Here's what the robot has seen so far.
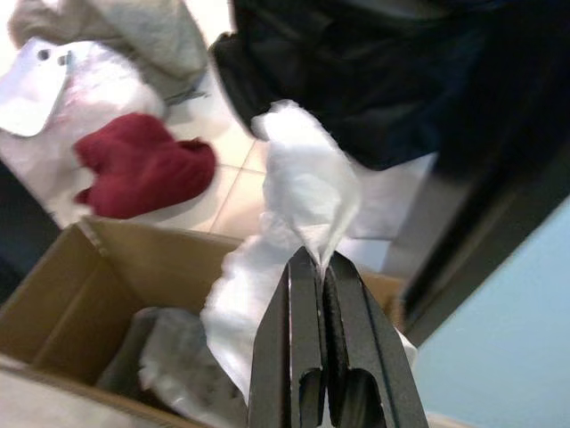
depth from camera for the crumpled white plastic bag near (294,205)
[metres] Around 0.104 metres.
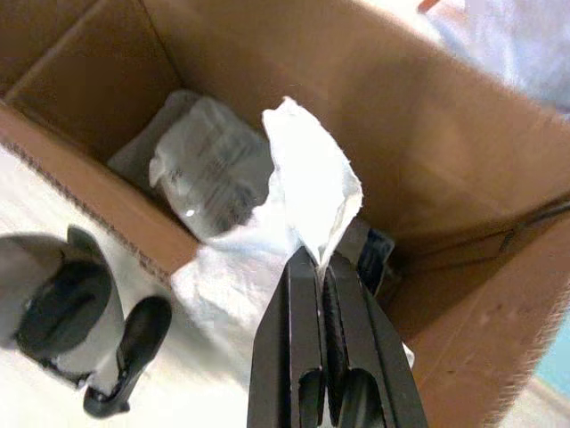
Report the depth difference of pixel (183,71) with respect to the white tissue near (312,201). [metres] Around 0.371 metres.
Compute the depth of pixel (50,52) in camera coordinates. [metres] Around 0.319 metres.
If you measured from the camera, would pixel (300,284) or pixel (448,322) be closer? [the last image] Pixel (300,284).
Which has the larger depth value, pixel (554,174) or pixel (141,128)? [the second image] Pixel (141,128).
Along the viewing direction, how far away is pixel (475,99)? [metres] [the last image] Around 0.214 metres.
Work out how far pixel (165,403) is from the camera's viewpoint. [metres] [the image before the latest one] Around 0.510 metres.
